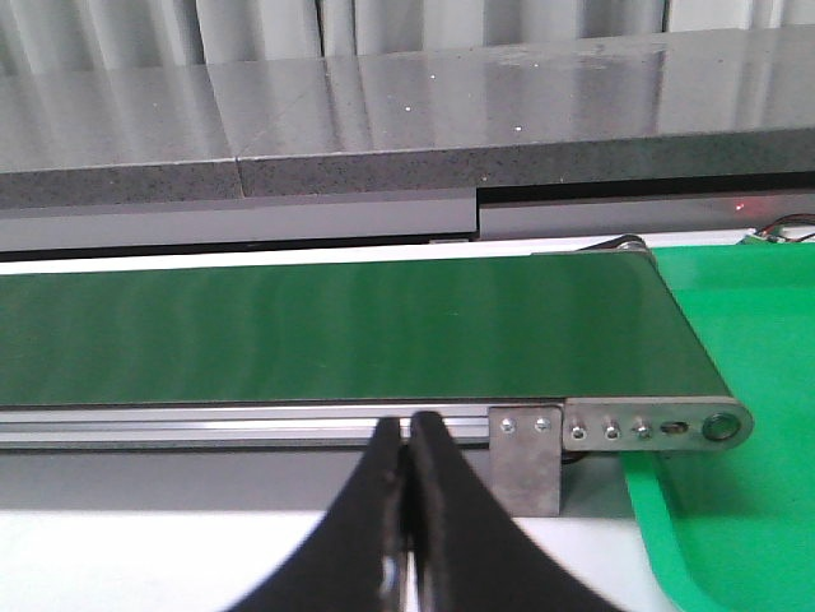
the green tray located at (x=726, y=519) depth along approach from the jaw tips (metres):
0.15
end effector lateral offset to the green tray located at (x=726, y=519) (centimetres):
right: 15
